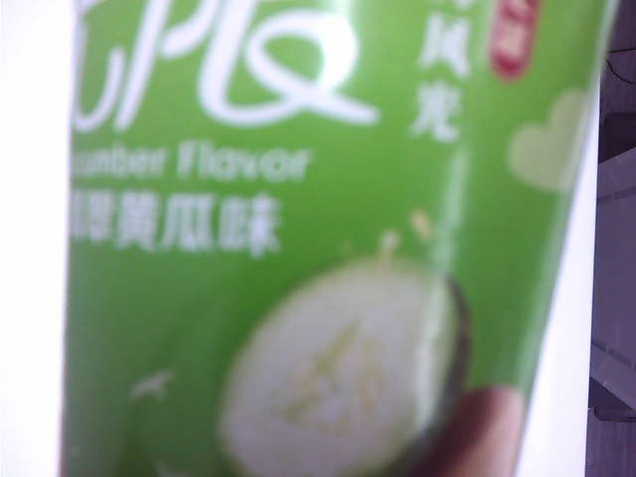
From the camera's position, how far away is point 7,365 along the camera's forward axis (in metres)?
0.32

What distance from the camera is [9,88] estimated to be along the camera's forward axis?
0.32 m

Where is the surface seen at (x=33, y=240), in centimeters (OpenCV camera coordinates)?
(-20.6, 0.1, 31.9)

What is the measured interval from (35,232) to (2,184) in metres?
0.04

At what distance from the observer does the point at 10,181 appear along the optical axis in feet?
1.04

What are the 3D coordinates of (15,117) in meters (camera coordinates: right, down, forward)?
(-0.218, -0.086, 0.317)

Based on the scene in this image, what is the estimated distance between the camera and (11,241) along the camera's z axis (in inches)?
12.59

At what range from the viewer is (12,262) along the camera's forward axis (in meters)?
0.32

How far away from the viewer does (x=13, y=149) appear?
318 millimetres

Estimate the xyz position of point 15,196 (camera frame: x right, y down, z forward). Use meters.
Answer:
(-0.219, -0.031, 0.319)

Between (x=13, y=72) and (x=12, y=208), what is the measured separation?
0.313ft

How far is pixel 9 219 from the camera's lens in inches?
12.58

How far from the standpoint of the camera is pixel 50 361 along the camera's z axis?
0.32m

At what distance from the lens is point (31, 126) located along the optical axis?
0.32 m
